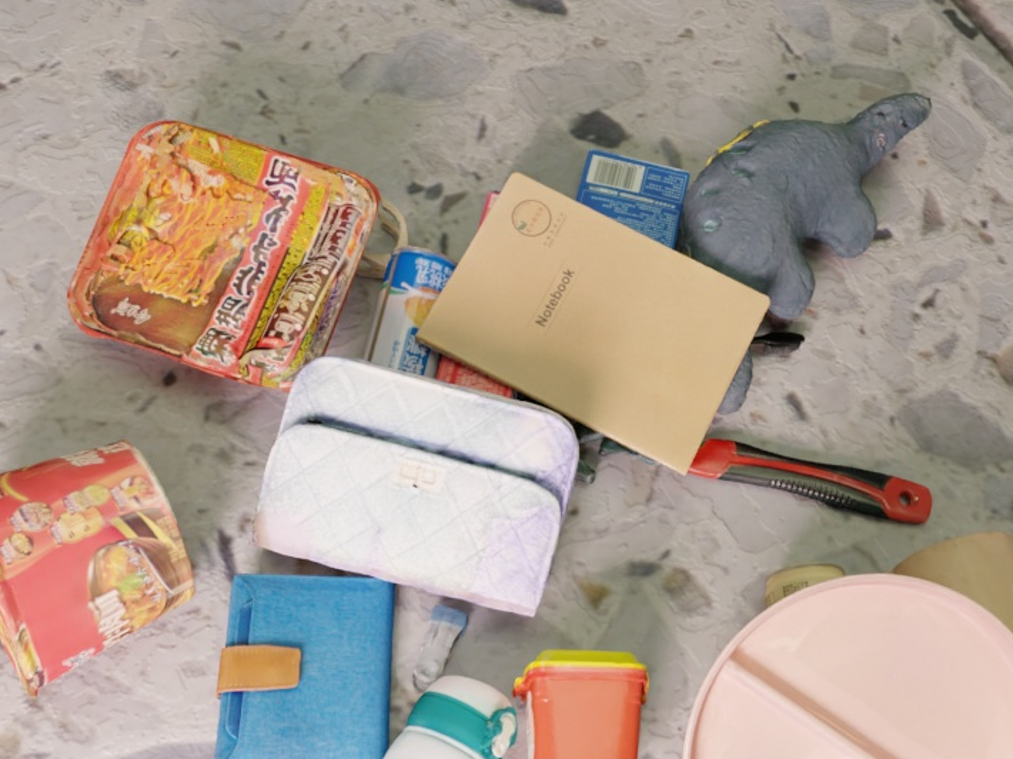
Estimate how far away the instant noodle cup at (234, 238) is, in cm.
91.9
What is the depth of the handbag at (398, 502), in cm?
83.9
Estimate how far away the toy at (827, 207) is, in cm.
101.5
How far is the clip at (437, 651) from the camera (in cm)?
84.6
